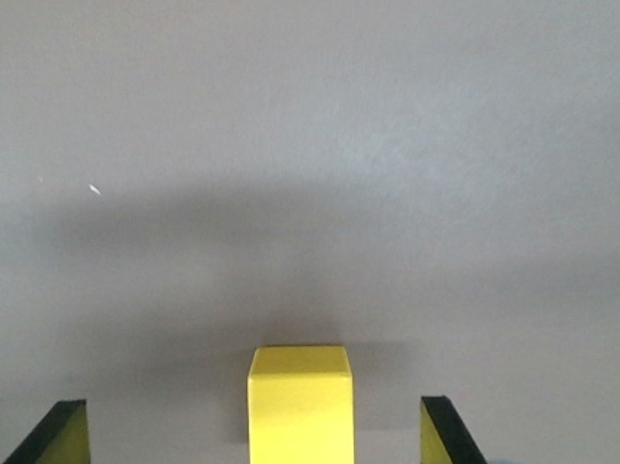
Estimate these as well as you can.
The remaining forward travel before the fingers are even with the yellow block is 0.09m.
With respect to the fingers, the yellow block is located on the right.
